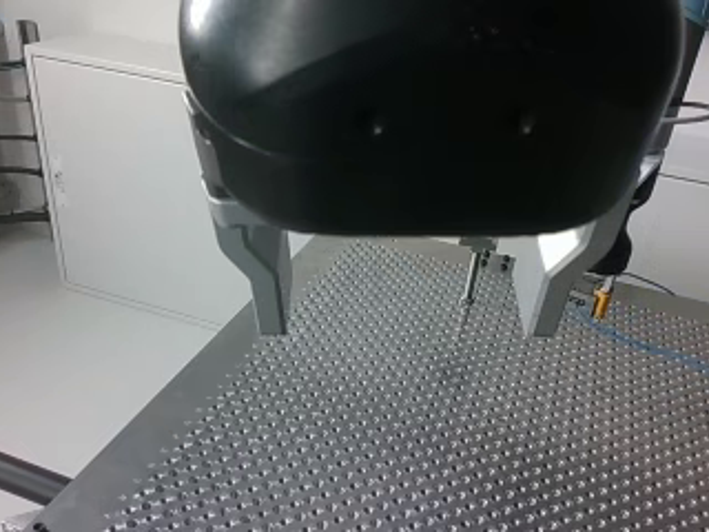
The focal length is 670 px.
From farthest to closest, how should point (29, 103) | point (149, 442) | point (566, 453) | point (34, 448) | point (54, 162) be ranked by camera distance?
point (29, 103) > point (54, 162) > point (34, 448) > point (566, 453) > point (149, 442)

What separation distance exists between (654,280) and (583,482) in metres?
0.94

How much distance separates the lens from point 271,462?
0.61 meters

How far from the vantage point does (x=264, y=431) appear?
64.2cm

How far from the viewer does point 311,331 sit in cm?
79.4

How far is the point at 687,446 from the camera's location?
0.68m

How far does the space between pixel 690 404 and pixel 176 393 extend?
555 mm

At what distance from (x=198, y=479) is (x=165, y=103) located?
124.1 cm

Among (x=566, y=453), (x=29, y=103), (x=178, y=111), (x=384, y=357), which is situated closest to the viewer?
(x=566, y=453)

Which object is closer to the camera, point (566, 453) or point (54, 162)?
point (566, 453)

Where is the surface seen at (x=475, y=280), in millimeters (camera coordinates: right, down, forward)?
(158, 19, 879)

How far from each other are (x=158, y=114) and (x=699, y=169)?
3.990 feet

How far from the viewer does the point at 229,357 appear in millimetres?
736

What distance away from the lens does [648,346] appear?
83.3 cm

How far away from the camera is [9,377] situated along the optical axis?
1.66 m

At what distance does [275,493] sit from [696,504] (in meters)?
0.38

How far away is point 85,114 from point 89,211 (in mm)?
277

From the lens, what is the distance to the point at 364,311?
0.84 metres

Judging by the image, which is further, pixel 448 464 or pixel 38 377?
pixel 38 377

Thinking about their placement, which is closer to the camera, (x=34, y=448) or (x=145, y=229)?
(x=34, y=448)

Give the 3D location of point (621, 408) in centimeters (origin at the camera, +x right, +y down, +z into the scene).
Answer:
(28.8, 15.4, 72.2)

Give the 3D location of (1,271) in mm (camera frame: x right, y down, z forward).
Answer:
(-1089, 18, 2090)

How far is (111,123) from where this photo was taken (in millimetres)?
1708
